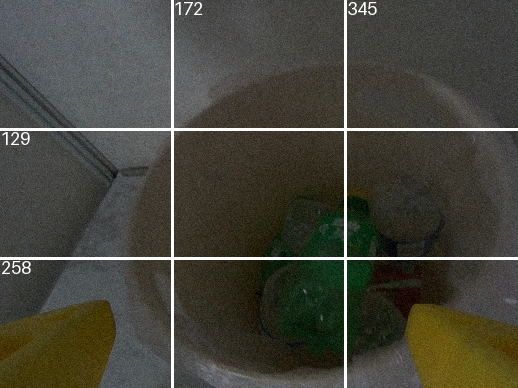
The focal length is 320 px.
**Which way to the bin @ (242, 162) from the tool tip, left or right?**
left

